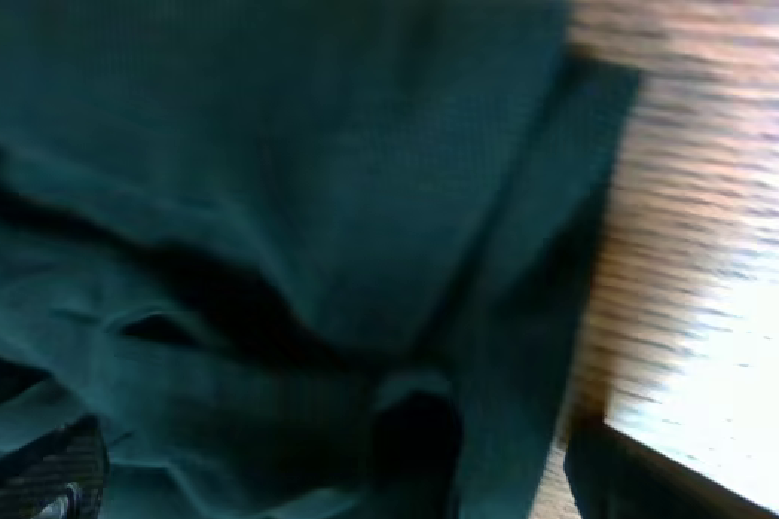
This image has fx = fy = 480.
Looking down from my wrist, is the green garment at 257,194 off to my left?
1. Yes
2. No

1. Yes

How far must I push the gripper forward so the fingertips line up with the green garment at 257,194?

1.0 cm

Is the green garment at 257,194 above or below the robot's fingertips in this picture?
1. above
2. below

1. above

